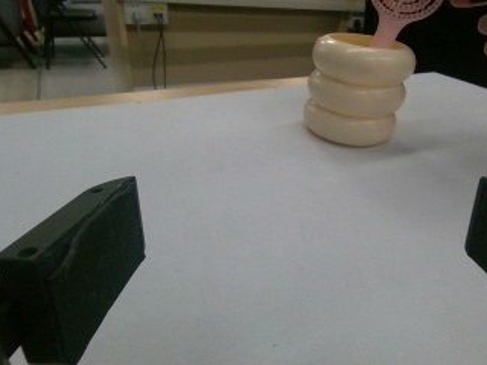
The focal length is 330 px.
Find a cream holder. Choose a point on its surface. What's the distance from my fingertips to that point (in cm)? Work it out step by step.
Where the fingertips would meet: pixel (298, 188), depth ≈ 11.2 cm
Cream holder: pixel (355, 82), depth ≈ 31.4 cm
Ahead = object depth - fingertip depth = 31.4 - 11.2 = 20.2 cm
Right of the fingertips ≈ 7.2 cm
Down from the fingertips ≈ -9.7 cm
Straight-line distance = √(ahead² + right² + down²) = √(20.2² + 7.2² + (-9.7)²) = 23.5 cm
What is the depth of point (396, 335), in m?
0.171
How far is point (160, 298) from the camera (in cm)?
17.8
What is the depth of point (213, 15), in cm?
148.7
